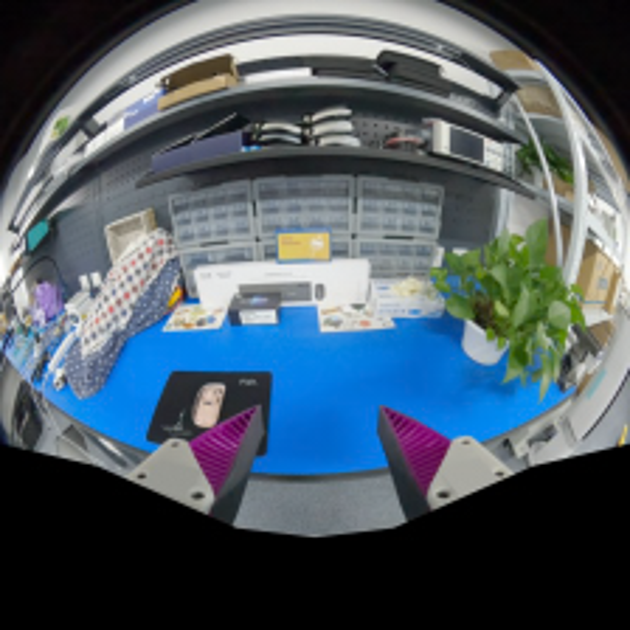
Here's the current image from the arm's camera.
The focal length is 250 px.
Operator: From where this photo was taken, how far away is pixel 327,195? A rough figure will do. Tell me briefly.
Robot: Relative to the camera, pixel 327,195 sits at a depth of 64 centimetres.
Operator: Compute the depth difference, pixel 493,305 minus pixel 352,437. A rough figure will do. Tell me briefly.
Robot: The extra depth of pixel 493,305 over pixel 352,437 is 9 centimetres.
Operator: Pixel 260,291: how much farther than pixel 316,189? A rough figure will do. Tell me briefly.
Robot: The camera's distance to pixel 260,291 is greater than its distance to pixel 316,189 by 10 centimetres.
